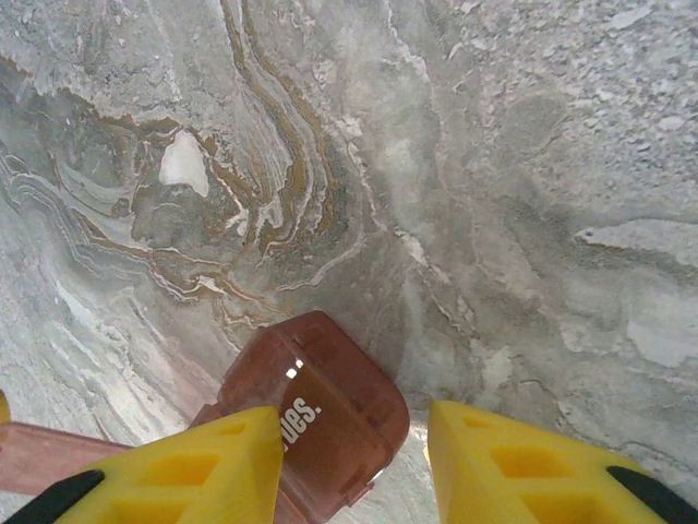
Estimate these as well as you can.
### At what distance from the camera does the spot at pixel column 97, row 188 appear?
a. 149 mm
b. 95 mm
a. 149 mm

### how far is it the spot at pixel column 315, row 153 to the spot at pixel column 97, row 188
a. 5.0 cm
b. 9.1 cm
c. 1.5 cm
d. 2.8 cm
b. 9.1 cm

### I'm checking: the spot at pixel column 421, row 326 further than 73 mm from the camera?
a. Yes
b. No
a. Yes

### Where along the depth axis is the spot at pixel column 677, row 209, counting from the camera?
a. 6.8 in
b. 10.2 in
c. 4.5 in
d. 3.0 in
d. 3.0 in

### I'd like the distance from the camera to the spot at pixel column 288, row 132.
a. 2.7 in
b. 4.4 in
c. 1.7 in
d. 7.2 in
b. 4.4 in

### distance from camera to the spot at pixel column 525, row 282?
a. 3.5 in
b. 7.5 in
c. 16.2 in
a. 3.5 in

